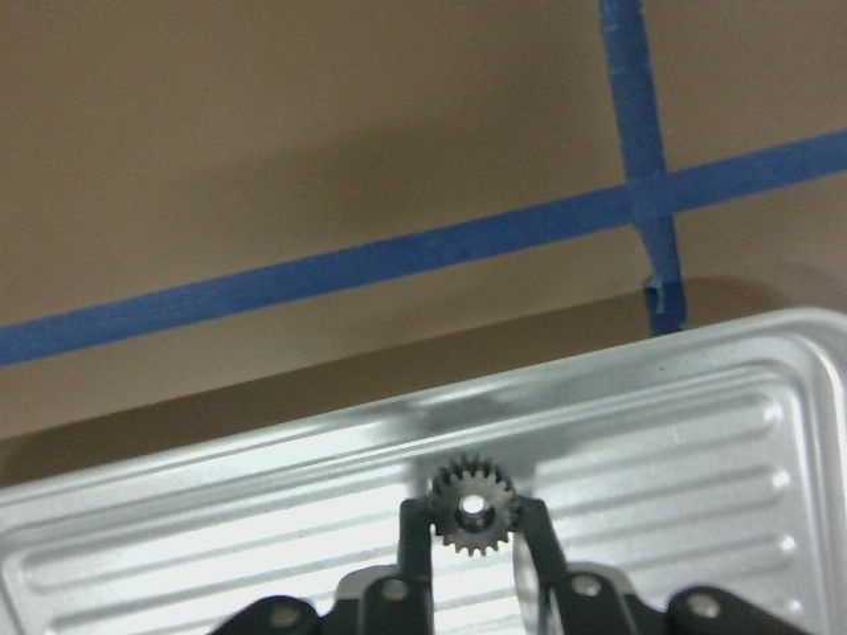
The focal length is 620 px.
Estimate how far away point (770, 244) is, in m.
0.15
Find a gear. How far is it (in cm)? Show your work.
Position in the image: (474, 508)
Endpoints: (473, 458), (473, 550)
Span in pixels = 550 - 458 = 92 px
True span ≈ 2.2 cm
Distance = focal length · true span / span in pixels = 620 · 2.2 / 92 = 14.8 cm
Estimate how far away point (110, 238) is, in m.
0.15
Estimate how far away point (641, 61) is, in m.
0.15
